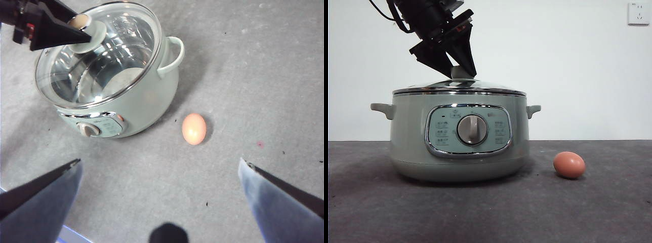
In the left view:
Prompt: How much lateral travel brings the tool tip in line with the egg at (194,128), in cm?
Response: right by 5.0 centimetres

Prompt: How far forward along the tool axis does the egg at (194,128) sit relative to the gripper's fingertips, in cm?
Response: 24.5 centimetres

